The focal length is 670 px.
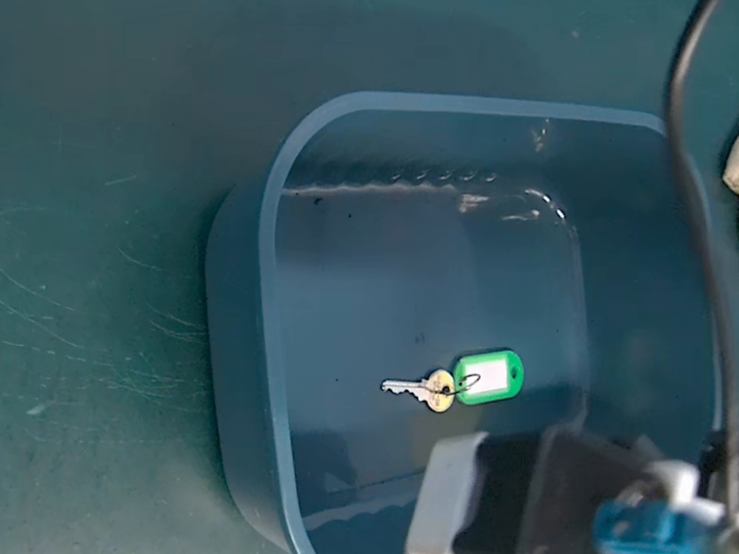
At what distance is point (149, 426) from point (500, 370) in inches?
7.10

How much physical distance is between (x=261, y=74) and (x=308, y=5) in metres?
0.04

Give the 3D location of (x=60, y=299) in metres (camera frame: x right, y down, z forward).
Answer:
(-0.109, 0.008, 0.218)

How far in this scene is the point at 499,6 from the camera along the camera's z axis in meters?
0.37

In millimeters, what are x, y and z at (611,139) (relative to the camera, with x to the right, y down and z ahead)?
(101, -56, 332)

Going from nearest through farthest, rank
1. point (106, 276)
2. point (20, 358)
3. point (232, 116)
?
point (20, 358) < point (106, 276) < point (232, 116)

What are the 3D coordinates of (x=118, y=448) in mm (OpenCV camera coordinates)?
(-92, 59, 229)

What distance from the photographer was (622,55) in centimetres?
43.3

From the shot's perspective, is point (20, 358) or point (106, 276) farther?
point (106, 276)

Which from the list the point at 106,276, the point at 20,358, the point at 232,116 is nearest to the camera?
the point at 20,358

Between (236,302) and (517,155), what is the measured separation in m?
0.17

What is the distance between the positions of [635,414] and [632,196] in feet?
0.33

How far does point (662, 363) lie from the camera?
360 mm

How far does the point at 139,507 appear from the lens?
0.763 feet

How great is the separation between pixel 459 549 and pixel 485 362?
186mm

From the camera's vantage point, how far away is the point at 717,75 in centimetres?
49.7

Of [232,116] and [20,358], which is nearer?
[20,358]

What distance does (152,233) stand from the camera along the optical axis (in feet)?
0.79

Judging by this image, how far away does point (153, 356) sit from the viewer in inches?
9.41

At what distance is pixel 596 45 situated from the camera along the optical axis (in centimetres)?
41.9

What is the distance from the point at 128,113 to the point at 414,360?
0.540 feet

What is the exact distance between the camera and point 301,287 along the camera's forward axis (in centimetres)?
28.2
